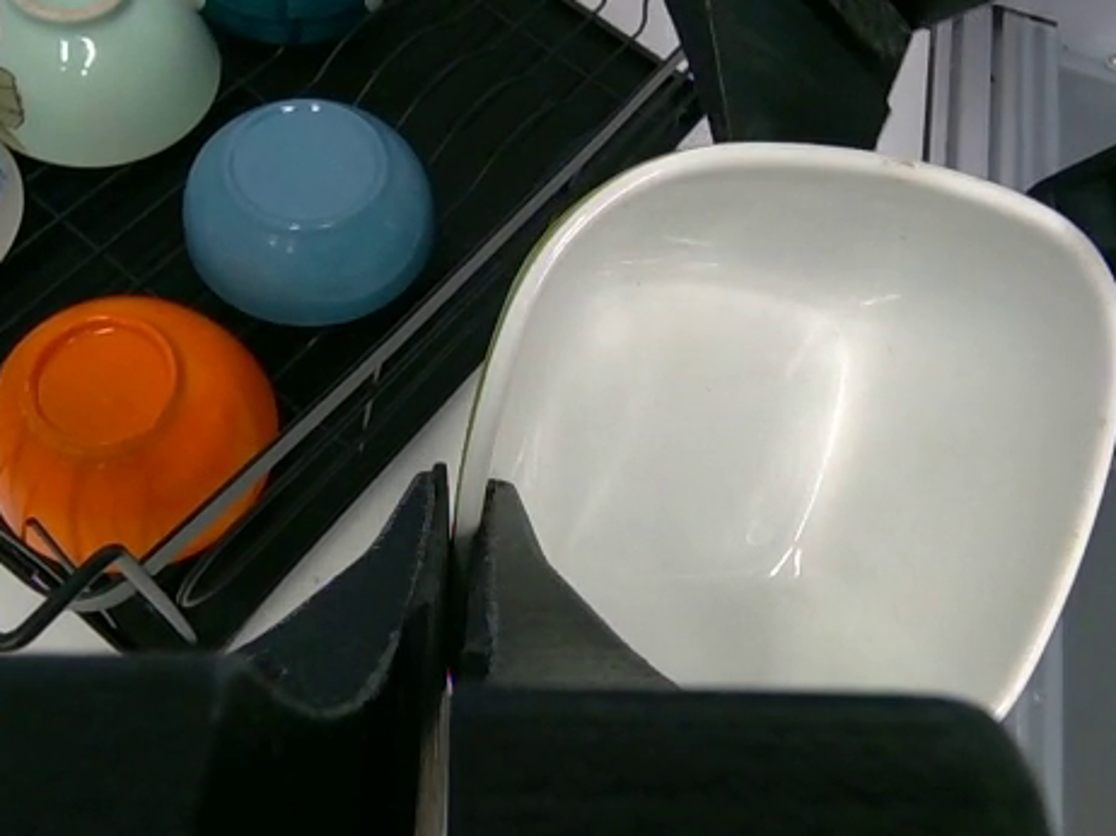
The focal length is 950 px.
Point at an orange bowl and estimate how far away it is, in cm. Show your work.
Pixel: (129, 419)
Opposite edges: (4, 519), (219, 325)
Size in the image = √((219 − 4)² + (519 − 325)²) = 290 px
True size ≈ 11.0 cm
Depth = focal length × true size ÷ size in the image = 950 × 11.0 ÷ 290 = 36.0 cm
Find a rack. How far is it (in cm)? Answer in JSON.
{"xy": [491, 68], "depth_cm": 52.5}
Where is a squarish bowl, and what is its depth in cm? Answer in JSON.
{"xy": [805, 407], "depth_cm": 17.4}
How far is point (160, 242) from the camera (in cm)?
44.3
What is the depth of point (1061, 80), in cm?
65.4
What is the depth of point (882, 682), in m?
0.17
